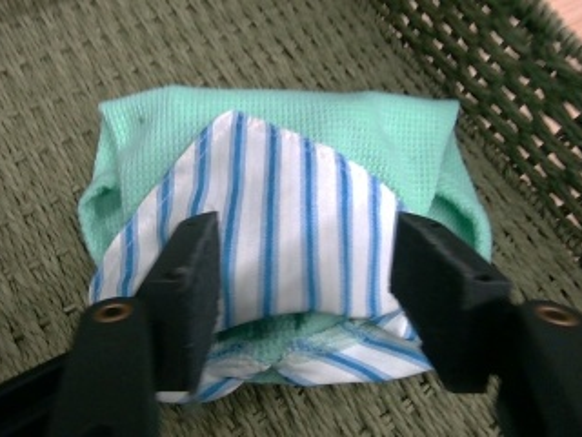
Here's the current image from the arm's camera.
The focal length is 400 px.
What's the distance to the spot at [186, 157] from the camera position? 15.0 centimeters
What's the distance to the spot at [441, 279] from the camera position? 8.1 centimeters
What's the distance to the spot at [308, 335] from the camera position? 14.4 centimeters
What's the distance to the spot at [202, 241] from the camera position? 8.6 centimeters
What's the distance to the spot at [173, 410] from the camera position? 15.2 centimeters
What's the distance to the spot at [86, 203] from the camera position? 16.0 centimeters
